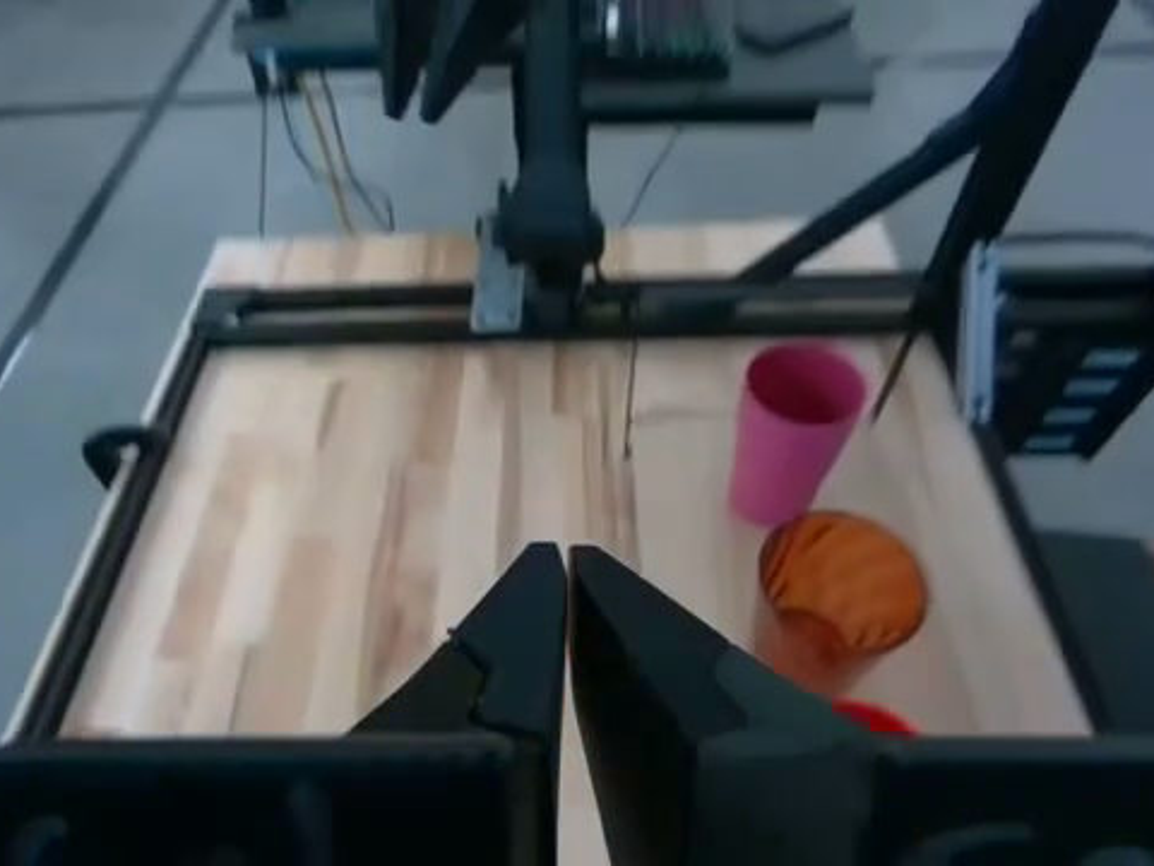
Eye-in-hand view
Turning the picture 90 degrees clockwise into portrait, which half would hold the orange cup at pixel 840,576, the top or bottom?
bottom
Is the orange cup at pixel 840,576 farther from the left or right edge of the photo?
left
